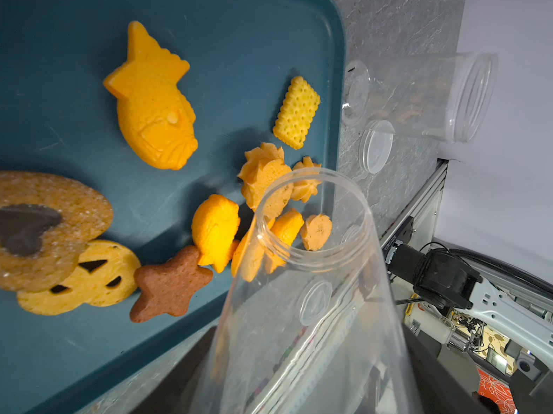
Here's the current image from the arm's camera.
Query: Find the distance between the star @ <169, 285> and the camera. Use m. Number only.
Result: 0.15
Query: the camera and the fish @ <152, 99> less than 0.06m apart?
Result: No
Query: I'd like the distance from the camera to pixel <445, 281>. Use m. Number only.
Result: 0.35
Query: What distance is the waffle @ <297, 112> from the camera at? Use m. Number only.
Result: 0.19
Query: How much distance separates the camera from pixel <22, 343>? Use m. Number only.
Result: 0.13
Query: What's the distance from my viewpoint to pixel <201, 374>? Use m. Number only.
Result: 0.07
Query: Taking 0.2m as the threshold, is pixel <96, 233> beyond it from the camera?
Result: No
